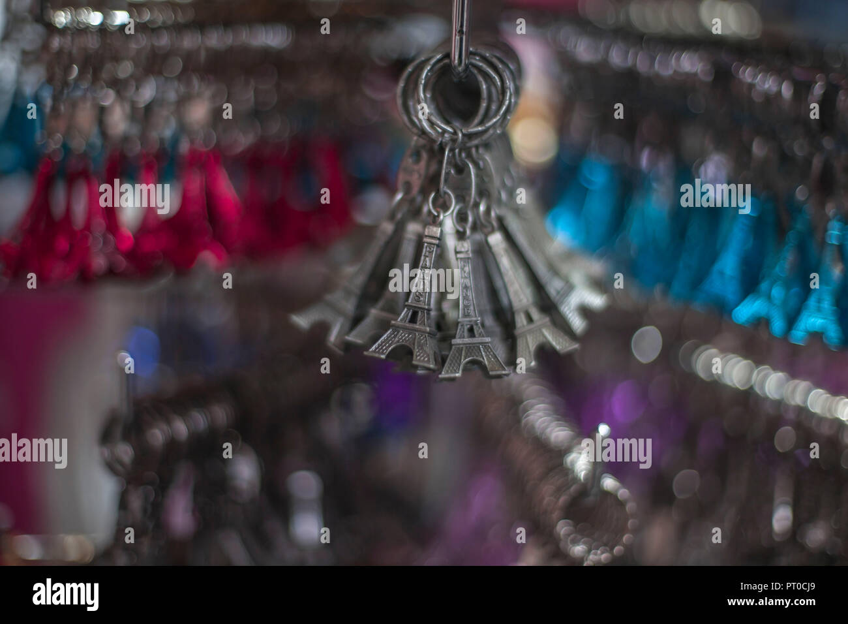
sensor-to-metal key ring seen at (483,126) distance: 27.9 centimeters.
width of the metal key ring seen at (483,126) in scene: 2.4 centimeters.
